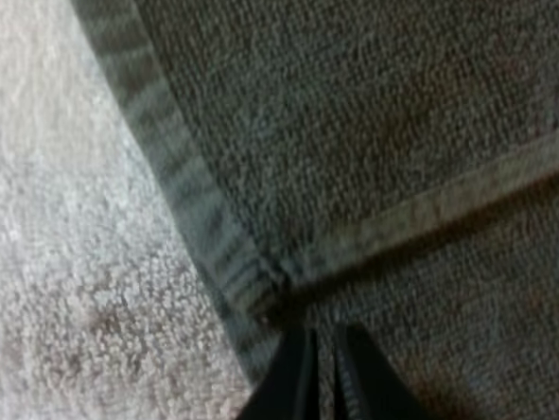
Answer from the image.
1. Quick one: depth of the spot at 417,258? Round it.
Roughly 13 cm.
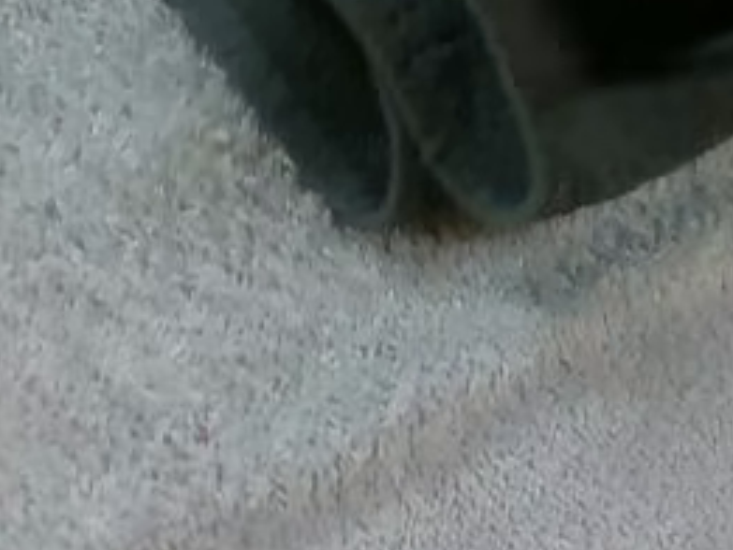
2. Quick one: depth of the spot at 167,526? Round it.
Roughly 29 cm.
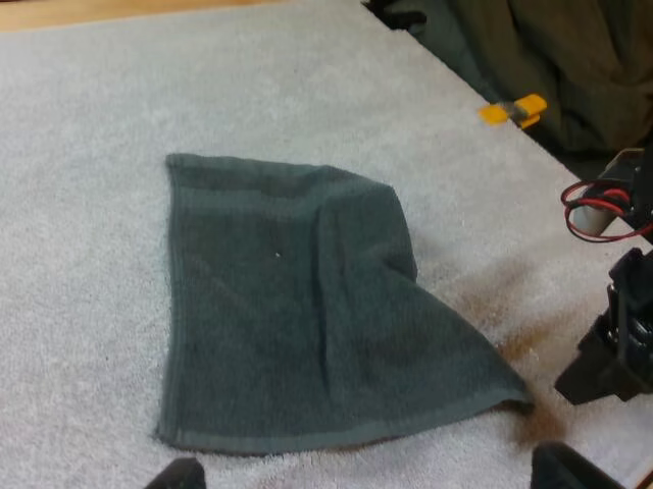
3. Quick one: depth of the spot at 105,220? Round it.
Roughly 45 cm.
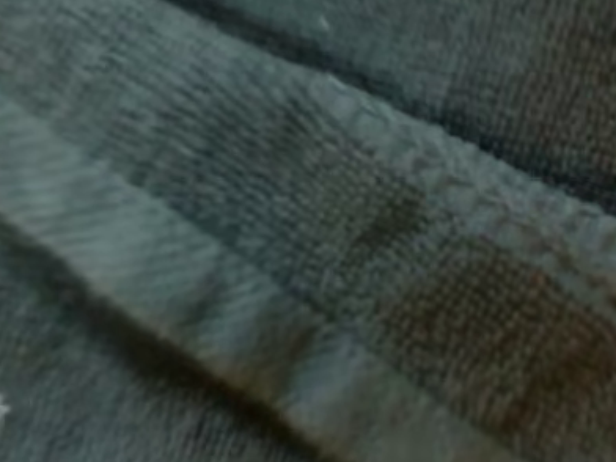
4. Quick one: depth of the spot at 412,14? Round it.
Roughly 16 cm.
